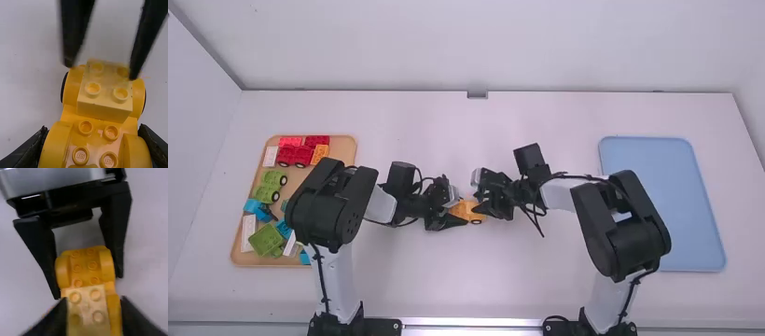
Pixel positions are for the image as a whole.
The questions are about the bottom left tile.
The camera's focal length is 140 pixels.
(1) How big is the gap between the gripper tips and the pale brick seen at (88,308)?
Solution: 0.4 in, roughly.
